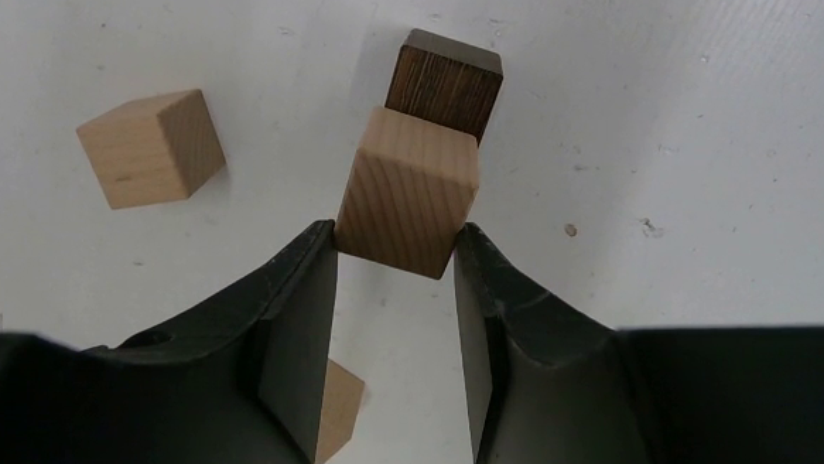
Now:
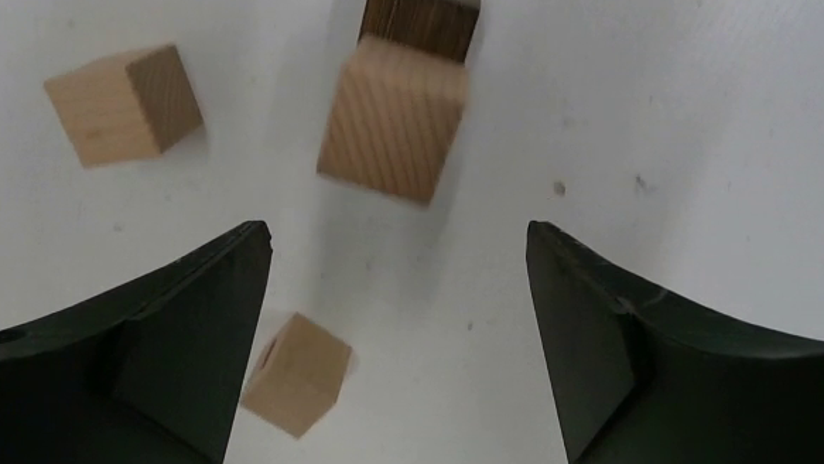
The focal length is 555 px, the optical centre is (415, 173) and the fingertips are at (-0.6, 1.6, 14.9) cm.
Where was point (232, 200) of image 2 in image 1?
[250, 236]
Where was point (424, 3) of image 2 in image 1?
[451, 69]
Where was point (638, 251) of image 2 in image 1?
[644, 291]
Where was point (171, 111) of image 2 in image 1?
[198, 155]
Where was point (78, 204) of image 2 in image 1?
[101, 239]
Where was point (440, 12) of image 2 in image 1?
[465, 77]
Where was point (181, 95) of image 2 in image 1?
[206, 139]
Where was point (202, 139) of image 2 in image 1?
[224, 180]
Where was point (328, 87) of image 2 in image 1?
[353, 137]
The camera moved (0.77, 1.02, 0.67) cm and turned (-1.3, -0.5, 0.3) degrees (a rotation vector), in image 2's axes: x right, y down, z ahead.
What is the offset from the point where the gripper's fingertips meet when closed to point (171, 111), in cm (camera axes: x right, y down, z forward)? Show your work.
In image 1: (198, 155)
Lens distortion: small
With the camera's turn undone = (198, 155) rotated by (1.3, 0.5, -0.3) degrees = (203, 144)
Shift in y = 144 - 111 = 33 px
Pixels from centre = 144 - 173 = -29 px
Depth = (focal length · move down - pixels from centre · move ahead) / shift = (555 · 1.02 - (-29) · 0.67) / 33 = (566.1 - (-19.43)) / 33 = 585.53 / 33 = 17.7 cm
Right of the camera = (x - centre x) · depth / focal length = (171 - 415) · 17.7 / 555 = -7.8 cm
Down from the camera = (y - centre y) · depth / focal length = (111 - 173) · 17.7 / 555 = -2.0 cm
From the fingertips = (right, down, depth) - fingertips = (-7.8, -2.0, 17.7) - (-0.6, 1.6, 14.9) = (-7.2, -3.6, 2.8) cm
Between the fingers? no
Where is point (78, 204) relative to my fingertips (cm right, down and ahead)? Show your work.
In image 1: (101, 239)
Lens distortion: small
With the camera's turn undone = (101, 239) rotated by (1.3, 0.5, -0.3) degrees = (108, 228)
Shift in x = 108 - 78 = 30 px
Pixels from centre = 108 - 415 = -307 px
Depth = (focal length · move right - pixels from centre · move ahead) / shift = (555 · 0.77 - (-307) · 0.67) / 30 = (427.35 - (-205.69)) / 30 = 633.04 / 30 = 21.1 cm
Right of the camera ≈ -13.0 cm
Down from the camera ≈ 1.2 cm
From the fingertips = (right, down, depth) - fingertips = (-13.0, 1.2, 21.1) - (-0.6, 1.6, 14.9) = (-12.4, -0.4, 6.2) cm
Between the fingers? no
